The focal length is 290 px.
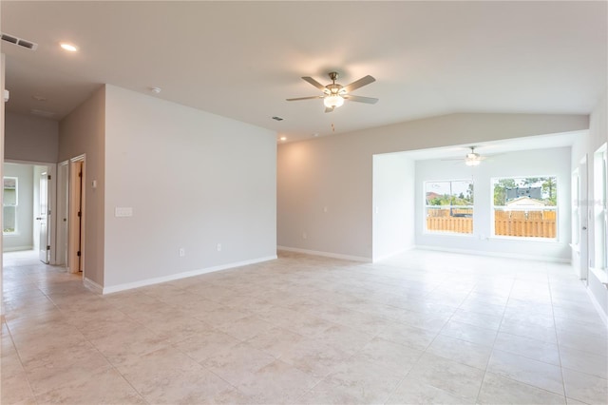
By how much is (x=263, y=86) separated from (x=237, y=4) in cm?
174

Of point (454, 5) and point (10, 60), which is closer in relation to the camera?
point (454, 5)

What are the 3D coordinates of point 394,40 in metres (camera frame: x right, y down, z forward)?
(0.85, -1.52, 2.72)

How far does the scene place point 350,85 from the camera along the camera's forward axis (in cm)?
315

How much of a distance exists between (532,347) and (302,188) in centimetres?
566

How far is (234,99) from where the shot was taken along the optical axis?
4.57 metres

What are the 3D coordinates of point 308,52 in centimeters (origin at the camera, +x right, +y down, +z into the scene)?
(4, -155, 301)

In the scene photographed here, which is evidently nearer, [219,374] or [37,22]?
[219,374]

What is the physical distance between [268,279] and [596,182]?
4915 millimetres

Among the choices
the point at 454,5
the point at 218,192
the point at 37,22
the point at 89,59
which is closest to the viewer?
the point at 454,5

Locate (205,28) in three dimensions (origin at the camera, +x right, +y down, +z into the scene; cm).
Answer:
(-89, -158, 263)

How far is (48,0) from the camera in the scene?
233cm

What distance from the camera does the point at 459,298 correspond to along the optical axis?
159 inches

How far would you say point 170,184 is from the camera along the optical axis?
4.83m

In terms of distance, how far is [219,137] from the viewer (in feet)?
18.3

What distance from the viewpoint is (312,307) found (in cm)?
364

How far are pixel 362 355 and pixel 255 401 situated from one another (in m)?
1.02

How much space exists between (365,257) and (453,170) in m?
3.85

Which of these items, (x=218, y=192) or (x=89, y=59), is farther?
(x=218, y=192)

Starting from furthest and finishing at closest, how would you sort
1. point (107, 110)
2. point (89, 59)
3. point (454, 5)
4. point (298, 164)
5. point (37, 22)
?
point (298, 164) > point (107, 110) > point (89, 59) > point (37, 22) > point (454, 5)

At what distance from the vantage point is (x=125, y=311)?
3.47 m

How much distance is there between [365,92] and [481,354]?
3390 millimetres

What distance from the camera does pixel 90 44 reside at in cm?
298
